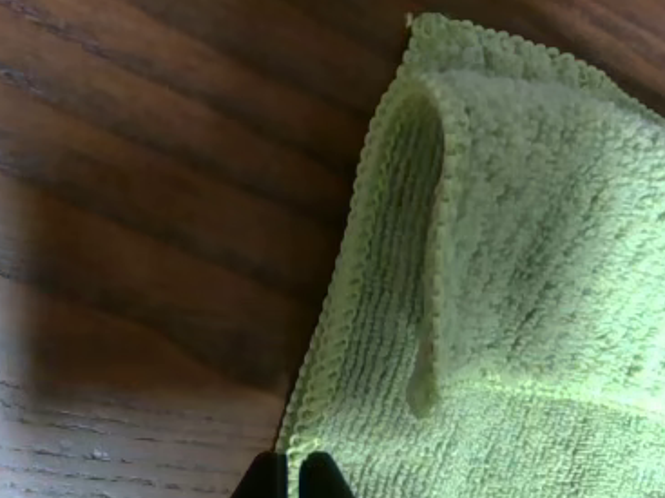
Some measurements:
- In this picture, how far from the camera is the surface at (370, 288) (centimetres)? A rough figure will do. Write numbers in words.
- ten centimetres
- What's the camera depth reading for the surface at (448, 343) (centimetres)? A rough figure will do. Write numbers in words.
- eleven centimetres
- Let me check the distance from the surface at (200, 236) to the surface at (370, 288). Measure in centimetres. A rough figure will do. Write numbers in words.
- three centimetres
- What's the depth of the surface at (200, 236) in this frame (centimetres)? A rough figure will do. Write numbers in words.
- ten centimetres
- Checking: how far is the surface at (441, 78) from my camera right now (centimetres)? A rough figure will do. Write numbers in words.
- ten centimetres
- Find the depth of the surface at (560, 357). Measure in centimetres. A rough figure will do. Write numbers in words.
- twelve centimetres
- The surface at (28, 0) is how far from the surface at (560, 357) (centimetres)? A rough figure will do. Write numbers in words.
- eleven centimetres
